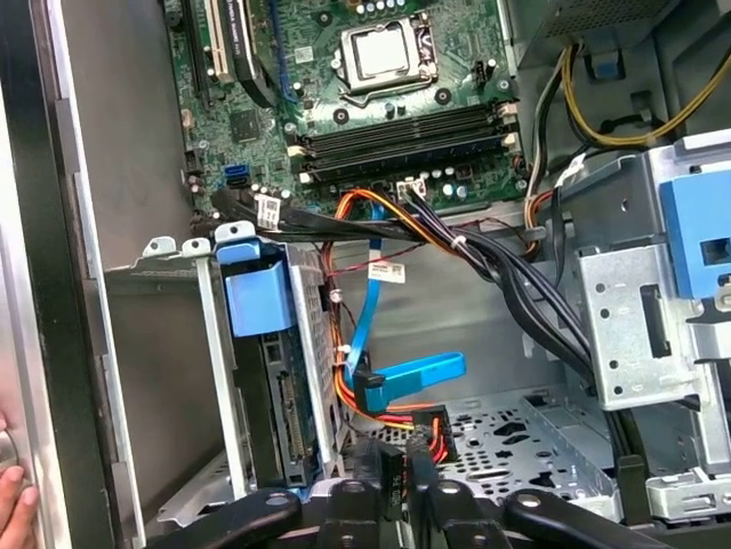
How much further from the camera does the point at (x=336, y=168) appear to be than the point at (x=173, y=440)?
0.051 m

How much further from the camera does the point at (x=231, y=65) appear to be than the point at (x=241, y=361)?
0.129 m

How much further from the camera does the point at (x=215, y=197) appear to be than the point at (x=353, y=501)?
0.192 m

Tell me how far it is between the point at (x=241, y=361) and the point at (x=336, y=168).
0.158 m

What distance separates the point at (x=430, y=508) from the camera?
0.103 m

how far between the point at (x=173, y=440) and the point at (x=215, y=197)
0.151 m

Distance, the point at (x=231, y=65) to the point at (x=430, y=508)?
0.322 m

